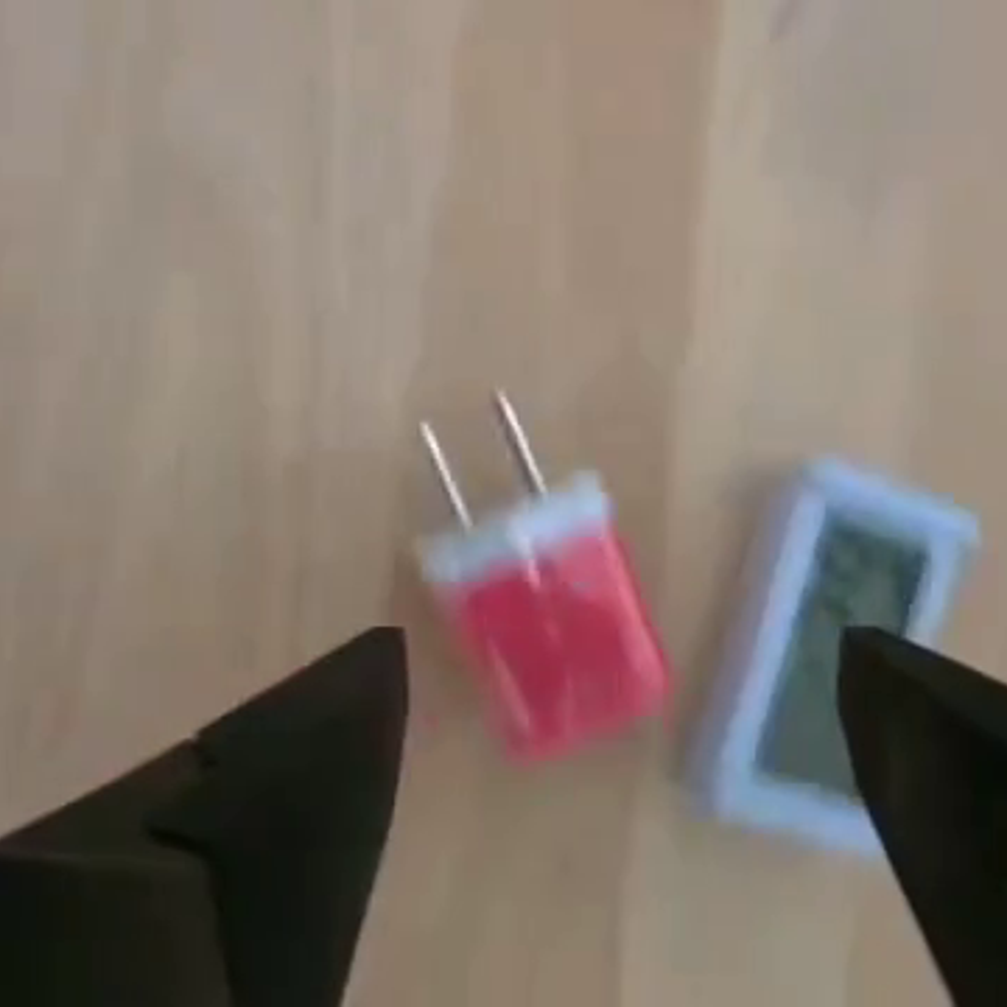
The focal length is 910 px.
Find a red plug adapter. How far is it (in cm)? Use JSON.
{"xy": [552, 622], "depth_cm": 12.7}
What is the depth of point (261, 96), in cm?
14.8
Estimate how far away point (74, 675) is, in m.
0.139
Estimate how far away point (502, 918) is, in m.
0.154
